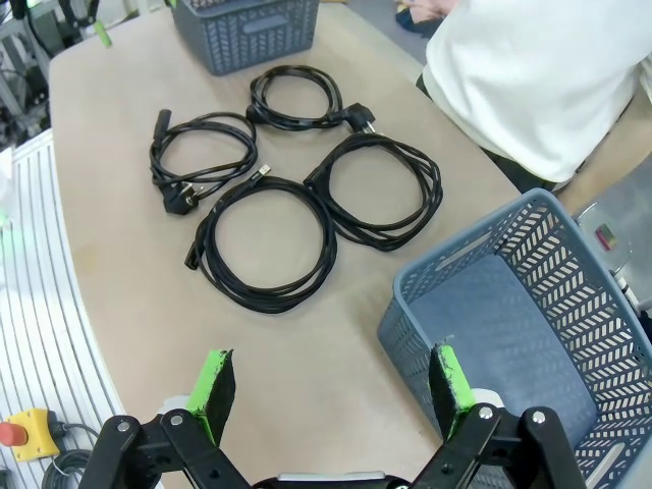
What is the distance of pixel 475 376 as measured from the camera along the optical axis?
0.38m

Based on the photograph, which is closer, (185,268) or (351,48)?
(185,268)

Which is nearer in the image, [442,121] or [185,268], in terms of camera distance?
[185,268]

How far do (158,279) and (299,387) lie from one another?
205 mm

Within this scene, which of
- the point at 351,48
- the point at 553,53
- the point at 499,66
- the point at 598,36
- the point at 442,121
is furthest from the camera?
the point at 351,48

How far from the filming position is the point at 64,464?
379 mm

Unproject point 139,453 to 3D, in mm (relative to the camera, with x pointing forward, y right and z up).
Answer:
(81, -51, -55)

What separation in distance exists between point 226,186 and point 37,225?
443 millimetres

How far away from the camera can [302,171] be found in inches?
19.12

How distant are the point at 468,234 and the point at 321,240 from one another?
0.595 ft

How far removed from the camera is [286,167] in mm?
487

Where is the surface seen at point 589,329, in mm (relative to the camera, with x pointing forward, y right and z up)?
(349, 309, -91)

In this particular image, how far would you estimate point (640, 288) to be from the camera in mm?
1383

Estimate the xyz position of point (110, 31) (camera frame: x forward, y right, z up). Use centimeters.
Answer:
(64.6, -50.7, 52.1)

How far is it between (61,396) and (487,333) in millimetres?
621

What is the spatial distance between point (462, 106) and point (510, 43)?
134 millimetres

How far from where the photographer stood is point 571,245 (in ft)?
1.11

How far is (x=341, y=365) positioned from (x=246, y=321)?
0.373 feet

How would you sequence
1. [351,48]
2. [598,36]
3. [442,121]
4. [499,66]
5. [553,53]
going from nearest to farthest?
[598,36] → [553,53] → [499,66] → [442,121] → [351,48]

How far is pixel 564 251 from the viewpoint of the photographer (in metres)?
0.35

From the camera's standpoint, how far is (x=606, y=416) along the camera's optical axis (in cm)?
33.6

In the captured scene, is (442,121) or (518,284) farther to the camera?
(442,121)

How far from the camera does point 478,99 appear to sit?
0.50 meters
